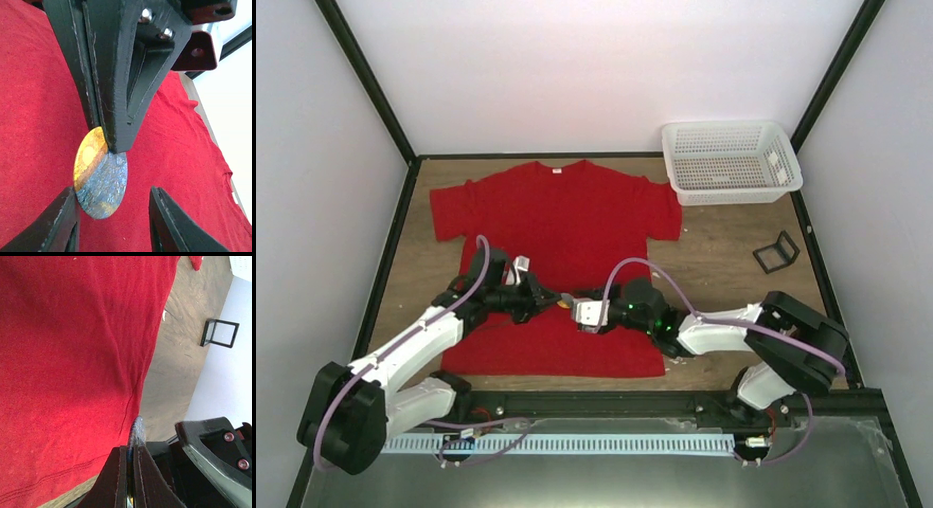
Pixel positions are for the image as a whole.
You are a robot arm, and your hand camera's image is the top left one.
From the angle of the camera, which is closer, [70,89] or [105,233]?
[105,233]

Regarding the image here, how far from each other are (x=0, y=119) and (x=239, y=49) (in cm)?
77.2

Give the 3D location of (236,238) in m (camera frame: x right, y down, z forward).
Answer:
(0.214, 0.218, 0.400)

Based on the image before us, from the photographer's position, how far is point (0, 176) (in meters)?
0.166

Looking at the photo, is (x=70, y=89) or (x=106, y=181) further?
(x=70, y=89)

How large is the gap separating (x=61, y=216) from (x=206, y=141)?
1.730 feet

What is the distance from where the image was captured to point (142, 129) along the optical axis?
0.353m

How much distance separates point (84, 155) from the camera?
87mm

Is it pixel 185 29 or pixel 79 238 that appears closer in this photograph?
pixel 185 29

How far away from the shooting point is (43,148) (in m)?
0.206

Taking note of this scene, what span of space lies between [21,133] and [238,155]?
0.597 meters

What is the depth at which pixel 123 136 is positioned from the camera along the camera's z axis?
10.4 cm

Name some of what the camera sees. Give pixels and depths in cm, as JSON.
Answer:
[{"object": "brooch", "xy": [101, 181], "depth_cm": 9.5}]

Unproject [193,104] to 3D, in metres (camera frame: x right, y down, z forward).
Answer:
(0.187, -0.060, 0.574)

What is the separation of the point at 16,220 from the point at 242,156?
0.607 m

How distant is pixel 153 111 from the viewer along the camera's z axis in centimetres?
41.5

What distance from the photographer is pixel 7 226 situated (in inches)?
6.03

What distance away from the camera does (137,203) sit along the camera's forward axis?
26.1 centimetres
